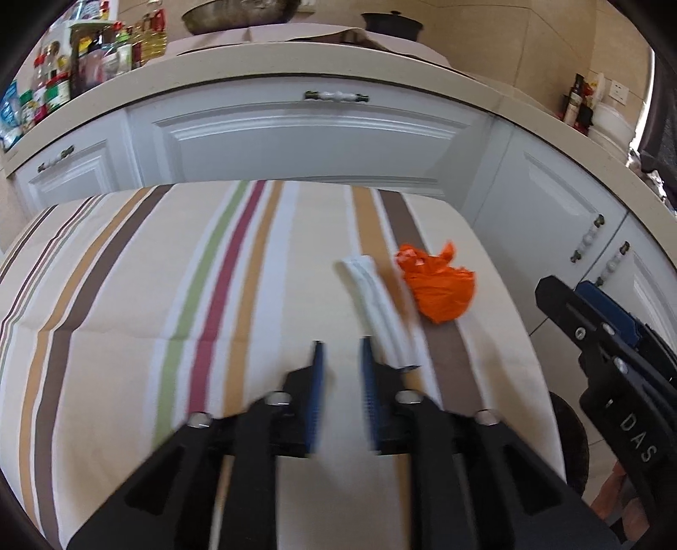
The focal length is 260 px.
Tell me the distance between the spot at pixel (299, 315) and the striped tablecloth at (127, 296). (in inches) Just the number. 5.4
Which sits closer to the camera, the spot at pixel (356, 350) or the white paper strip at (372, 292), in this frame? spot at pixel (356, 350)
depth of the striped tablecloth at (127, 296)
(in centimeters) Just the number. 14.7
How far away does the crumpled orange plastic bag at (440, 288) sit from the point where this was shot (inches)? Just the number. 6.0
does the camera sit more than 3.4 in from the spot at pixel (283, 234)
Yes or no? Yes
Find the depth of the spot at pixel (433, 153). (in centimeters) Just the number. 52.7
